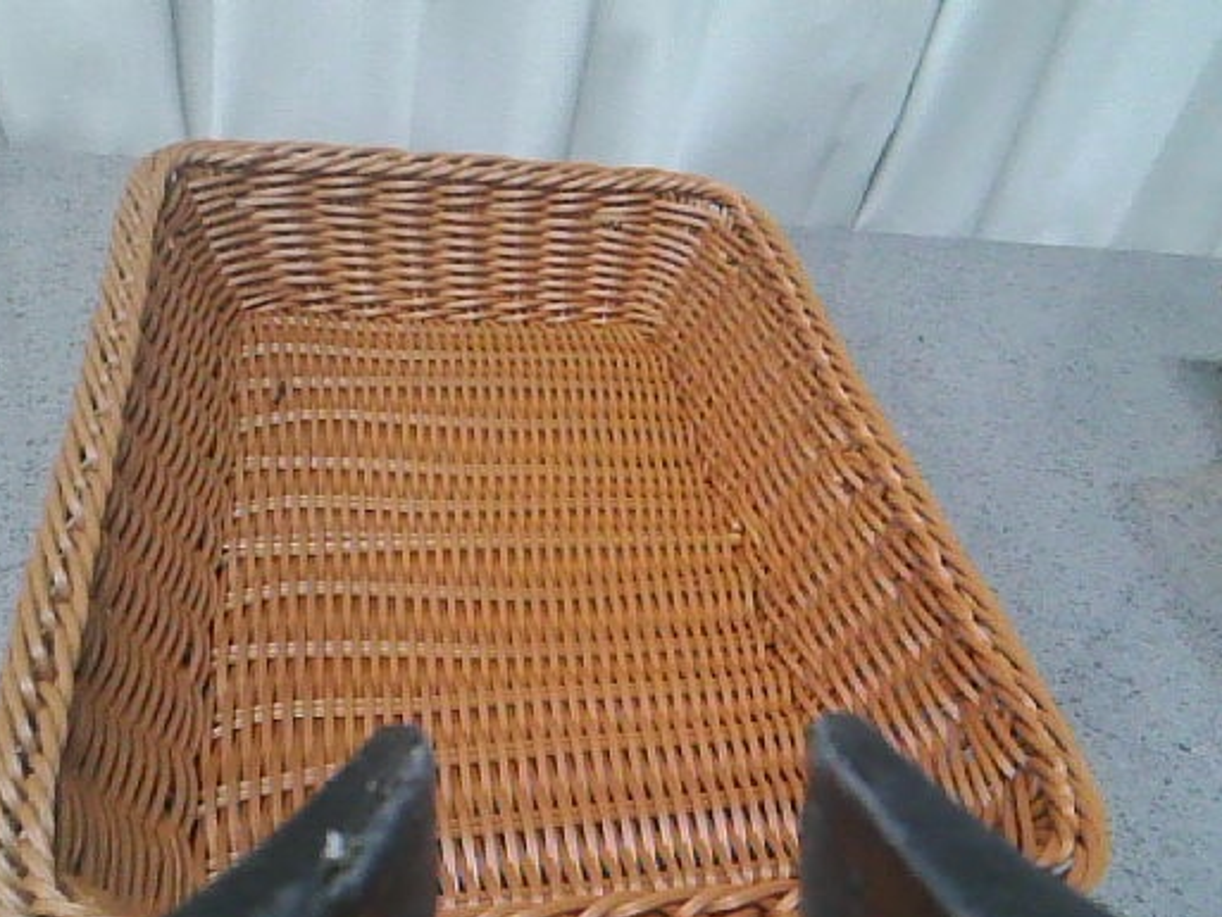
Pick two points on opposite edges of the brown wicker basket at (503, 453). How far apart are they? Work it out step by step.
True span ≈ 24.1 cm
Edges: (30, 559), (974, 570)
Span in the image = sqrt((974 - 30)^2 + (570 - 559)^2) = 944 px
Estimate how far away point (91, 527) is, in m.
0.280
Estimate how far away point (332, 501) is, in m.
0.380
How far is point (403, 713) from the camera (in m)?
0.321
